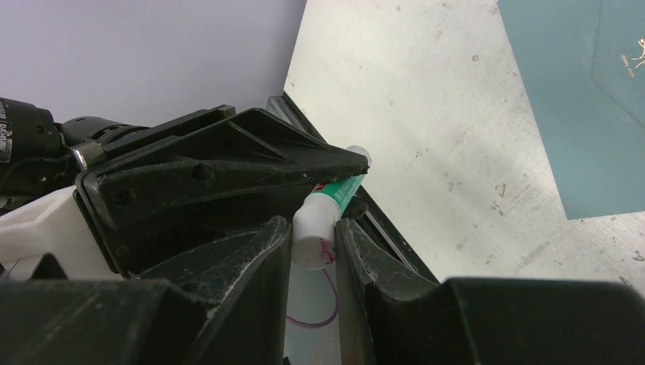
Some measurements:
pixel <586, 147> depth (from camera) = 27.7 cm
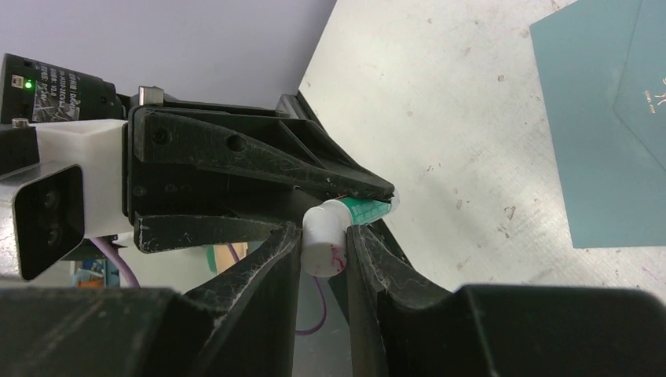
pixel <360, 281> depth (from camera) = 9.4 cm
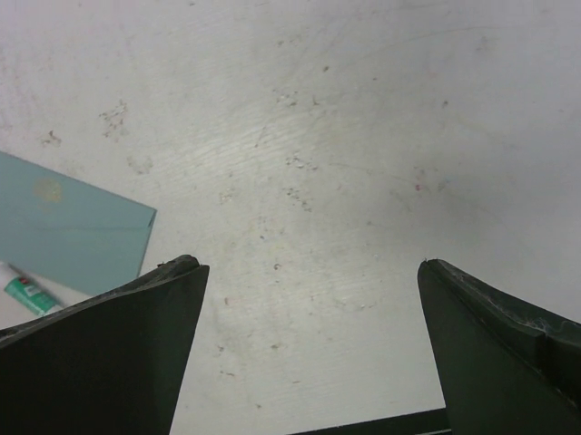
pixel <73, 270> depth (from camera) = 41.3 cm
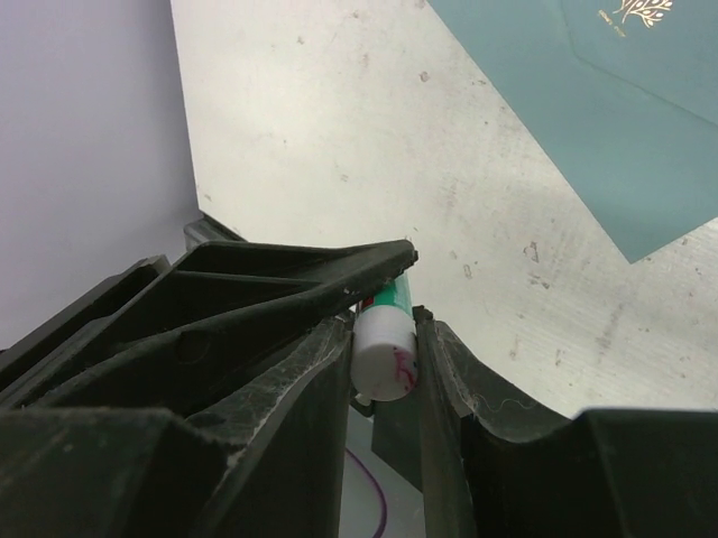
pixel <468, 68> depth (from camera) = 31.0 cm
